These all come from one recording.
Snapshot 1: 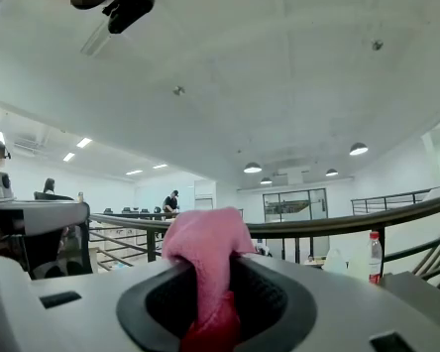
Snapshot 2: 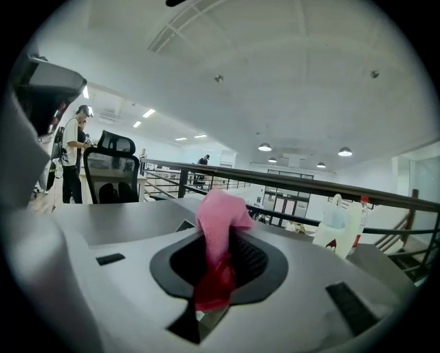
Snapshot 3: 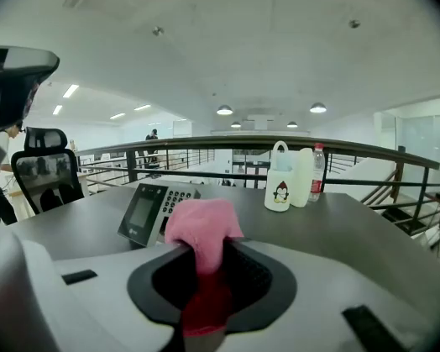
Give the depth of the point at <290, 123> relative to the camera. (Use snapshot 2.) 3.57 m
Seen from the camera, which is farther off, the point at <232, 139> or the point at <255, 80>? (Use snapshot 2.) the point at <232, 139>
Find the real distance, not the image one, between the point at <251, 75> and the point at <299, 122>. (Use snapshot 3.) 4.14 m
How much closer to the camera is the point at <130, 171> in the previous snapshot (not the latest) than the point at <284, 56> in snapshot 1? 1.36 m
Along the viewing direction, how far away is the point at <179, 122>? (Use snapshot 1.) 3.72 m
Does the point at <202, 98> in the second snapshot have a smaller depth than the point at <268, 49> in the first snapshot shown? nope
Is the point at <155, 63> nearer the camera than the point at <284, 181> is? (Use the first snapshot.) yep
